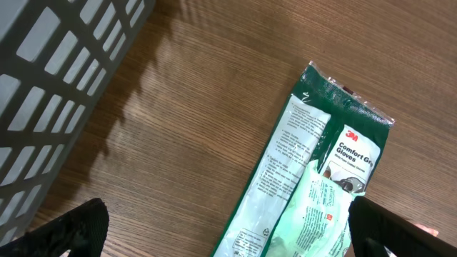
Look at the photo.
A person stands across from the camera looking straight at it. To that person, is the packet at (323, 115) on the left or right side of the grid at (67, 38)? -> left
For a loop over y counting up from 0 in top-left-origin pixel coordinates, which is reached first, the grid at (67, 38) or the packet at (323, 115)? -> the grid
If a background remover erased everything farther away than the nearer of the packet at (323, 115) and the grid at (67, 38), would the packet at (323, 115) be erased? -> yes
If the camera turned away from the grid at (67, 38) by mistake, from which edge of the view would the grid at (67, 38) leave, right or left? -> left
Suppose the grid at (67, 38) and the packet at (323, 115) were shifted, keeping their distances from the camera, so it looked straight through both. Which would be in front, the packet at (323, 115) or the grid at (67, 38)? -> the grid
